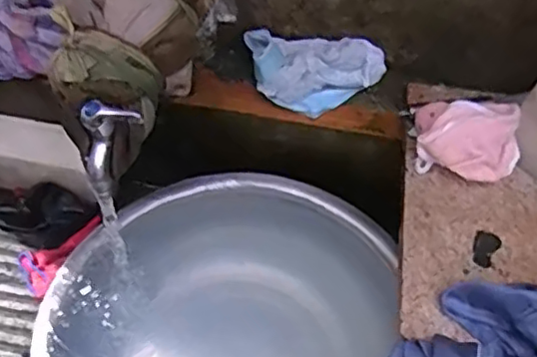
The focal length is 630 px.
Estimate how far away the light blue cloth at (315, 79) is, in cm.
73.3
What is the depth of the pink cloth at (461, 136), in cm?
66.5
